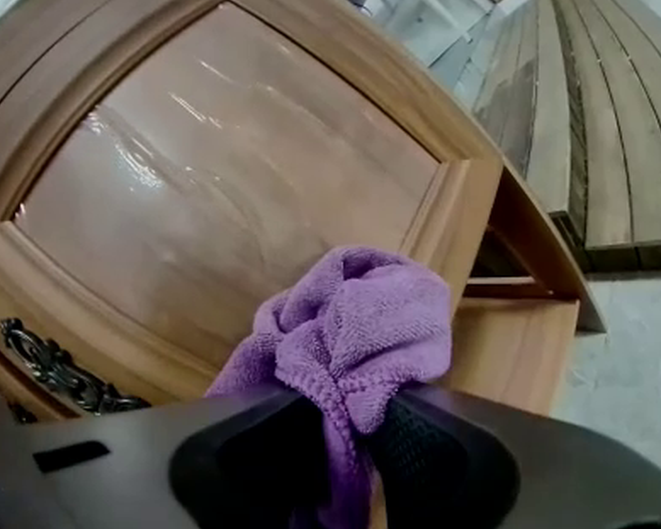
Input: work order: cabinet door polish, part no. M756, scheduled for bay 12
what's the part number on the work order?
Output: the part number is M756.
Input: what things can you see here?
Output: purple cloth, wooden cabinet, dark ornate handle, wooden slats, pale floor, gripper
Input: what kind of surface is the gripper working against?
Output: a shiny wooden cabinet door
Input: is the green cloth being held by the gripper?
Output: the gripper is holding a cloth, but it's purple, not green
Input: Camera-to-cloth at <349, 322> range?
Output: around 3.6 inches
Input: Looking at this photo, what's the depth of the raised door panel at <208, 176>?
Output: around 4.4 inches
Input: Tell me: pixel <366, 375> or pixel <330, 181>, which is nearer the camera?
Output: pixel <366, 375>
